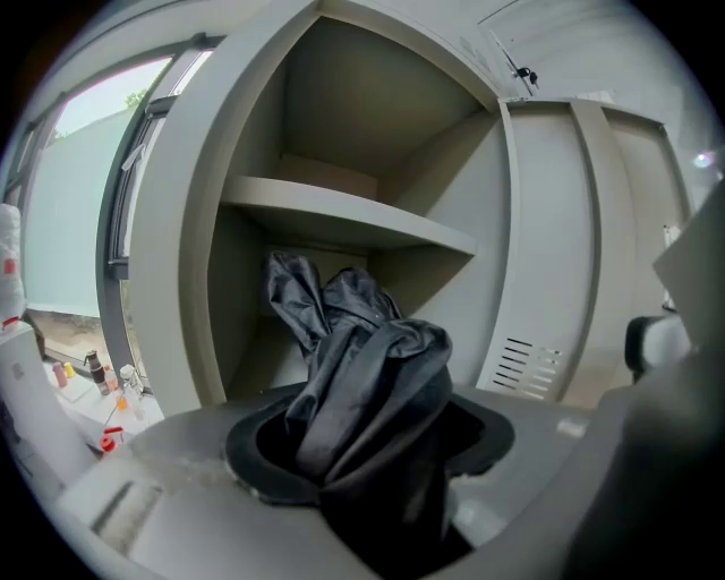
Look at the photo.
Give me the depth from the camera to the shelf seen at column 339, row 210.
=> 0.133 m
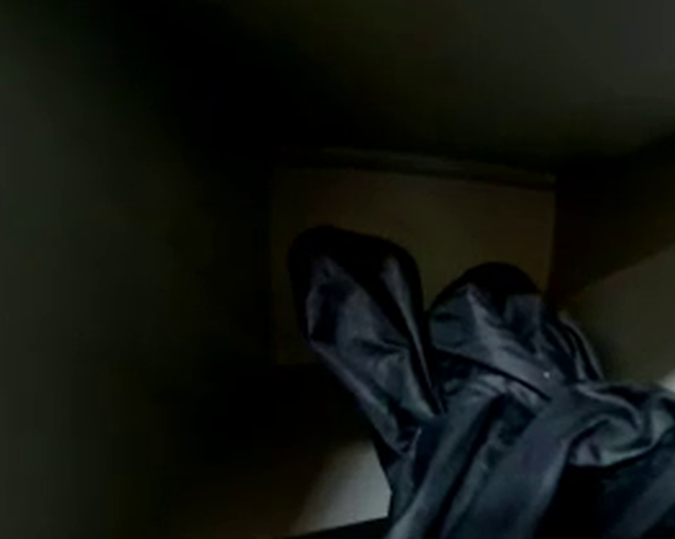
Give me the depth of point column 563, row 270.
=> 0.332 m
